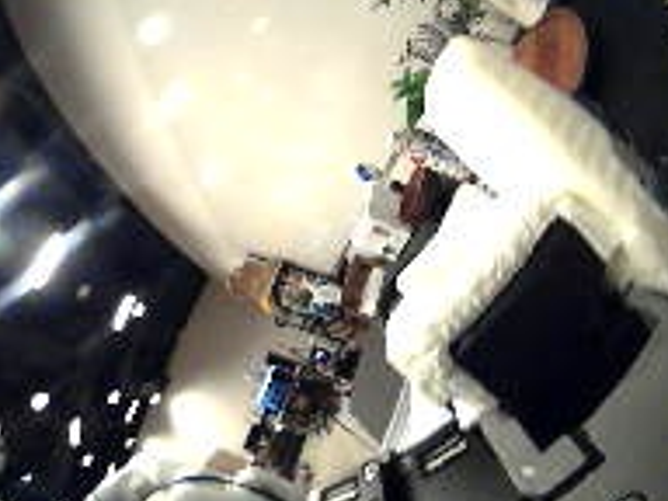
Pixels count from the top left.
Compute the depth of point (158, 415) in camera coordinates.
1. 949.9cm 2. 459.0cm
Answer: 2
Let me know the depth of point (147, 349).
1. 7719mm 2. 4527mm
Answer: 2
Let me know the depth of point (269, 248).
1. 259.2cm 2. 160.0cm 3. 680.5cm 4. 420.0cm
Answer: 1
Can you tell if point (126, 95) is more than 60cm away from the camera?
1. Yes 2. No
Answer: 1
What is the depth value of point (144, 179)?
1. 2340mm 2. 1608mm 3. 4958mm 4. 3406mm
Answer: 1
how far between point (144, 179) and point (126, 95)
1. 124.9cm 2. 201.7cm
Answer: 1
